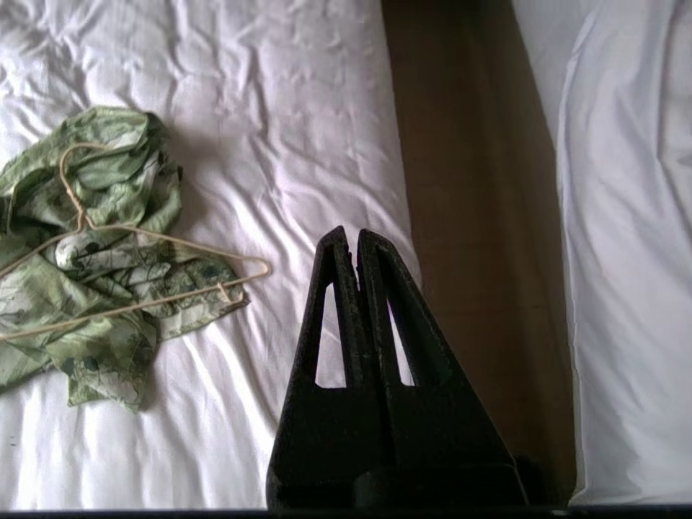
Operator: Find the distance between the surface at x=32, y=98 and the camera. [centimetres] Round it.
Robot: 60 centimetres
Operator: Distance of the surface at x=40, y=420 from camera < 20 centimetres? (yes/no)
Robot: no
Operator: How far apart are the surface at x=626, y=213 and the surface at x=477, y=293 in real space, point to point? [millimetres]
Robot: 560 millimetres
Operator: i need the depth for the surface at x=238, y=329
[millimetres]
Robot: 572 millimetres
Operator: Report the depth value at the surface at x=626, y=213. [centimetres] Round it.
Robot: 90 centimetres
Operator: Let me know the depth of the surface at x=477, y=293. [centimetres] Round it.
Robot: 141 centimetres
